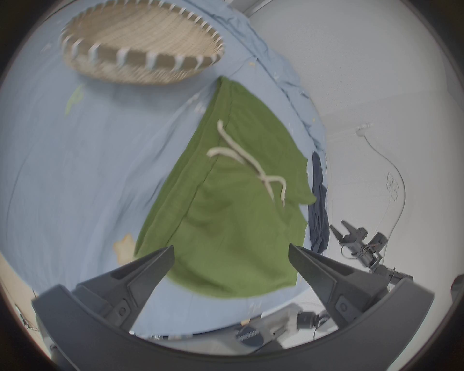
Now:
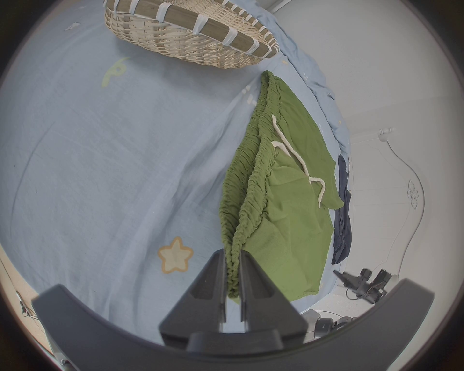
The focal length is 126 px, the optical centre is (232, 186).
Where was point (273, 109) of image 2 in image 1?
[219, 115]
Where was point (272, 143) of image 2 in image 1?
[210, 150]
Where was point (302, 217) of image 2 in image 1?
[254, 216]
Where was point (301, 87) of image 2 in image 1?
[269, 88]
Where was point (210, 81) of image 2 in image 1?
[157, 95]
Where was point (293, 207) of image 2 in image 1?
[239, 207]
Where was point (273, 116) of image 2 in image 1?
[219, 122]
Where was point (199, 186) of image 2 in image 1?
[142, 192]
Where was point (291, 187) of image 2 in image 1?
[232, 189]
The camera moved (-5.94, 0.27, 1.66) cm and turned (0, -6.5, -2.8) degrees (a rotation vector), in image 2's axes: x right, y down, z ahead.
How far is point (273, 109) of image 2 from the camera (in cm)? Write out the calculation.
In image 1: (219, 115)
Lens distortion: too large to triangulate
Estimated depth ≈ 17.6 cm
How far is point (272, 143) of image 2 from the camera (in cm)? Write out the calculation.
In image 1: (210, 150)
Lens distortion: small
With the camera's turn undone = (210, 150) rotated by (0, 6.5, 2.8) degrees = (226, 150)
Shift in x = 226 − 272 = -46 px
Pixels from centre = 226 − 232 = -6 px
Depth = (focal length × move right − pixels from centre × move ahead) / shift = (126 × (-5.94) − (-6) × 1.66) / (-46) = (-748.44 − (-9.96)) / (-46) = -738.48 / (-46) = 16.1 cm
